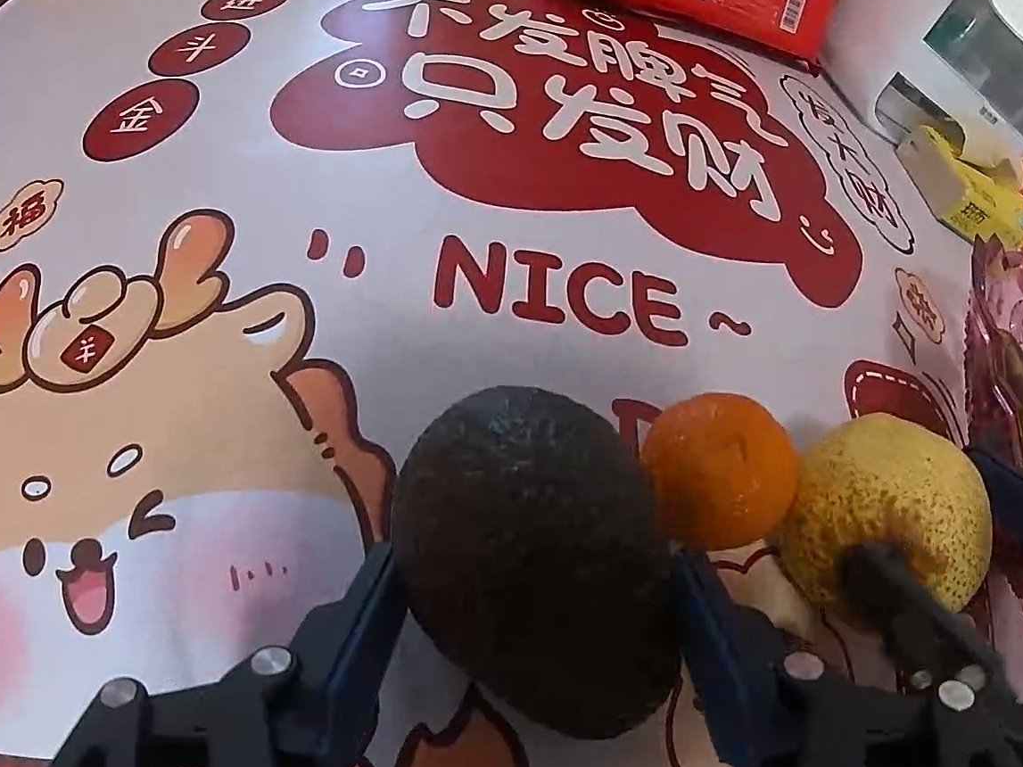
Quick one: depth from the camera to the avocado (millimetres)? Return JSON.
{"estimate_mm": 89}

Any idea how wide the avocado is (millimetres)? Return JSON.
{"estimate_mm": 51}

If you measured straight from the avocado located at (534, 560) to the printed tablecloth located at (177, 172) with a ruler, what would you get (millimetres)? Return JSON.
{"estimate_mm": 194}

